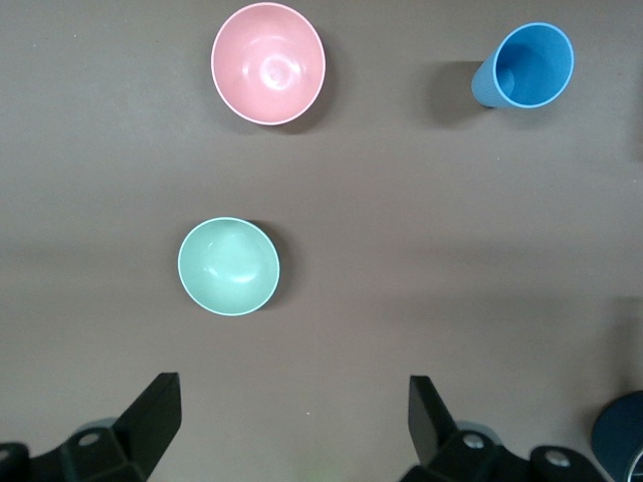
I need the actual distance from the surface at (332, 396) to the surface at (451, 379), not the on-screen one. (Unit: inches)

7.3 in

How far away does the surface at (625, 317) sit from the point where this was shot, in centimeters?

56.4 cm

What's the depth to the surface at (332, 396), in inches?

23.9 in

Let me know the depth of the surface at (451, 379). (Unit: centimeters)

59.3 cm

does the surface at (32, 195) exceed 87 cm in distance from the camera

no

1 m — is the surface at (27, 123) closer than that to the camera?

yes

